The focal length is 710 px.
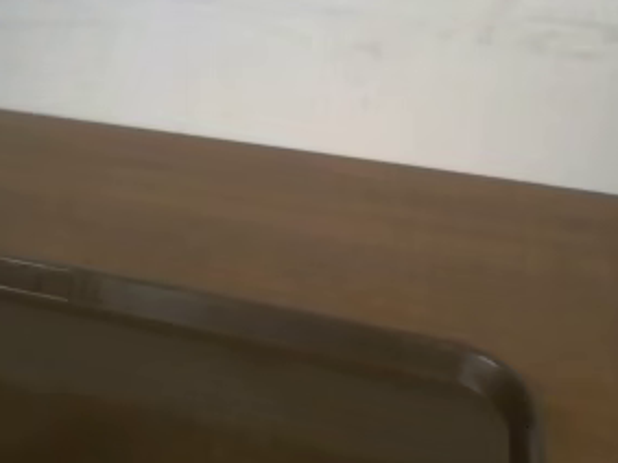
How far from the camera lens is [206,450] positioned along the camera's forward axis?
32.3 cm

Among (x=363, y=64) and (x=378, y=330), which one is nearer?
(x=378, y=330)

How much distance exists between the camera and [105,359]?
14.69 inches

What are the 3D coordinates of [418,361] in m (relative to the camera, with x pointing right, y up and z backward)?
(0.059, -0.070, -0.383)

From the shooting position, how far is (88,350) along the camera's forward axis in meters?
0.379

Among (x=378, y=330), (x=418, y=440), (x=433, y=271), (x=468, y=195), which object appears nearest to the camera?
(x=418, y=440)

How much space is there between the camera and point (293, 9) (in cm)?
58.5

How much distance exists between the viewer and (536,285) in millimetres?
467

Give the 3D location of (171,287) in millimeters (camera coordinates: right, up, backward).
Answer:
(-80, -32, -413)

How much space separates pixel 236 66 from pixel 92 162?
0.485 ft

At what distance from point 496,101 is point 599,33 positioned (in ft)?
0.303

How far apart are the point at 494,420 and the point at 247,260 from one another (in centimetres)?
19.3

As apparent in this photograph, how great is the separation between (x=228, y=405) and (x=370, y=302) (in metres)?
0.125

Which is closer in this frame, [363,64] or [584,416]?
[584,416]

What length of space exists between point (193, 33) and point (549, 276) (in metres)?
0.355

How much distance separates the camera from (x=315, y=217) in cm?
53.0

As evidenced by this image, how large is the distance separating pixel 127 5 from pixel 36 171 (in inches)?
6.51

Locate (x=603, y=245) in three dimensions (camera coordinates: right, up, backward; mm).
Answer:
(217, -10, -522)

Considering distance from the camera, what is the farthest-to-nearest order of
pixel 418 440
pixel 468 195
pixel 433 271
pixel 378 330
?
pixel 468 195 → pixel 433 271 → pixel 378 330 → pixel 418 440

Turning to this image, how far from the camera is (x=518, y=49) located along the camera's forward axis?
1.855 feet

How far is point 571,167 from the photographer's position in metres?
0.601

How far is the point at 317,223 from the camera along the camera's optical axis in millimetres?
523
